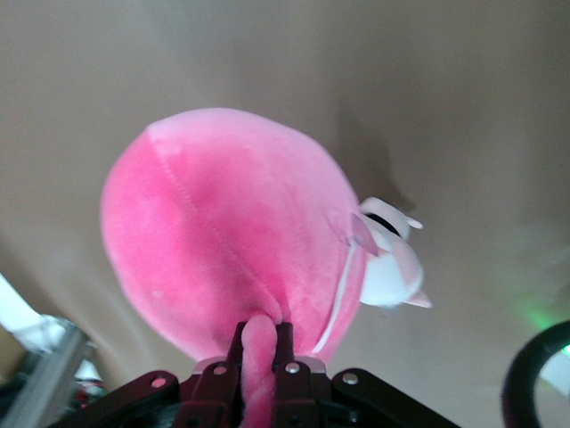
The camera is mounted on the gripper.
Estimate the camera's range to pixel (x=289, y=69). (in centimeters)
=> About 47.1 centimeters
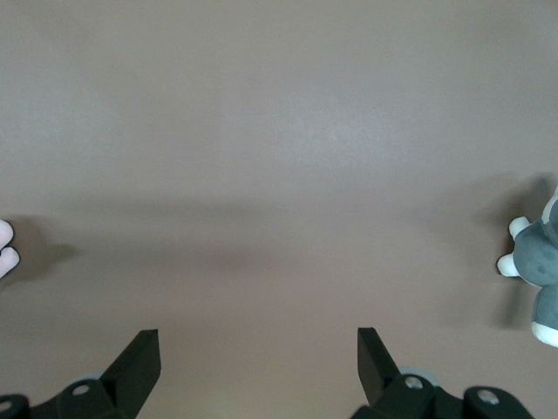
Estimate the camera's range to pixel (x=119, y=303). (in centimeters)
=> About 63.5 centimeters
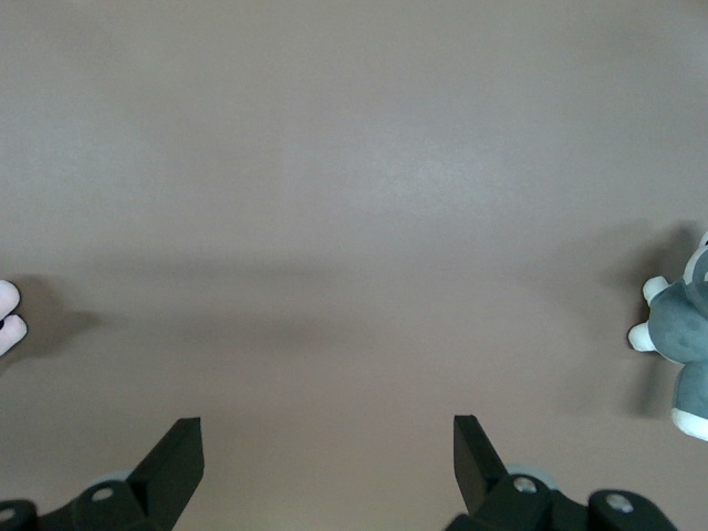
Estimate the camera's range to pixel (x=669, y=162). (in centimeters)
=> About 60.0 centimeters
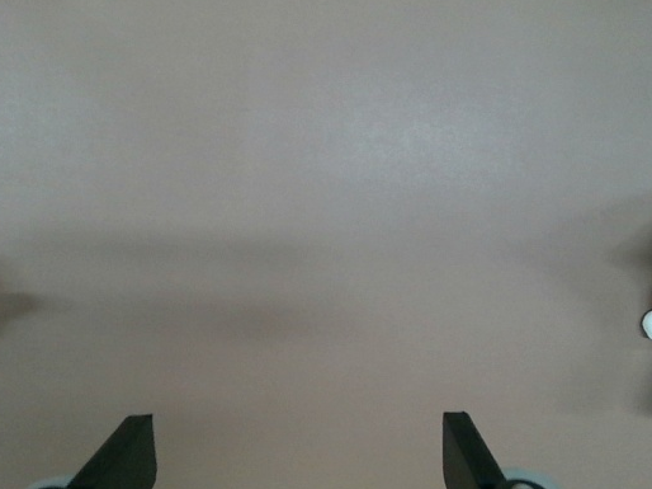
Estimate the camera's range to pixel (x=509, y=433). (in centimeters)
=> About 65.2 centimeters
